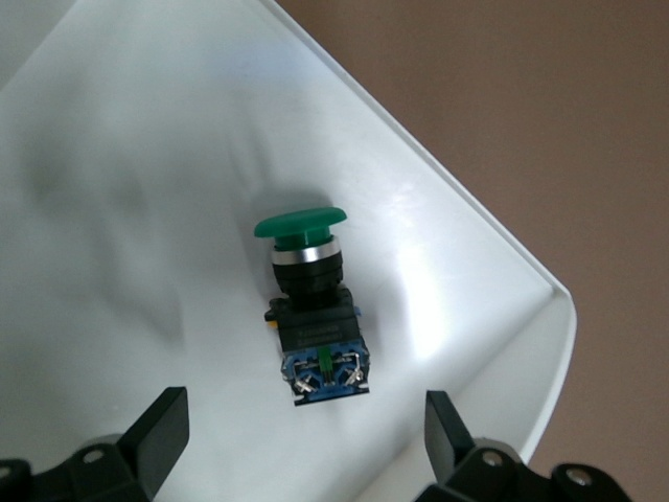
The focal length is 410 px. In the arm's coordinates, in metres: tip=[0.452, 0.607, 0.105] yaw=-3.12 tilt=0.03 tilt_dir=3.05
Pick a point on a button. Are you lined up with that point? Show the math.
Button: pixel (308, 303)
Where the gripper would land: (311, 390)
Gap right in the image ~ 0.000 m
Gap up in the image ~ 0.037 m
Image right, in the arm's axes = (cos(yaw), sin(yaw)) = (cos(-3.12), sin(-3.12)) = (-1.000, -0.022)
Image up, in the arm's axes = (-sin(yaw), cos(yaw)) = (0.022, -1.000)
Move = gap right * image right + gap up * image up = 0.000 * (-1.000, -0.022) + 0.037 * (0.022, -1.000) = (0.001, -0.037) m
New position = tip + move = (0.452, 0.607) + (0.001, -0.037) = (0.453, 0.570) m
Distance to move = sqrt(0.001**2 + (-0.037)**2) = 0.037 m
Lined up (within 0.02 m)? 0.037 >= 0.02, so no
